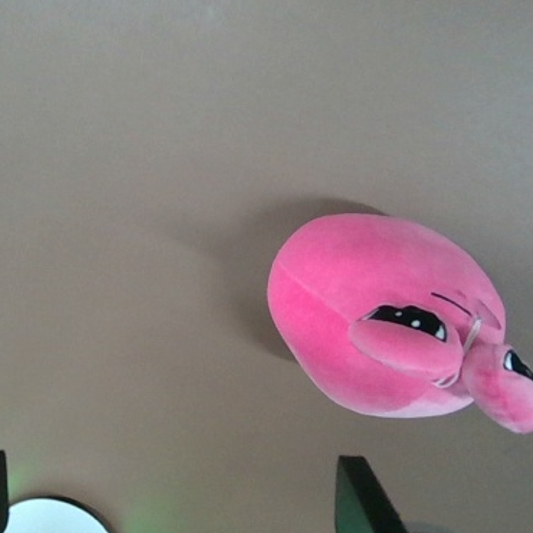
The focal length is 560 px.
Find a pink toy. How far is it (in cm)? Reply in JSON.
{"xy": [386, 314], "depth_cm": 32.9}
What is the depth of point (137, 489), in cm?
58.5
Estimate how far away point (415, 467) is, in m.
0.536
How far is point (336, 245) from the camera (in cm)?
38.3
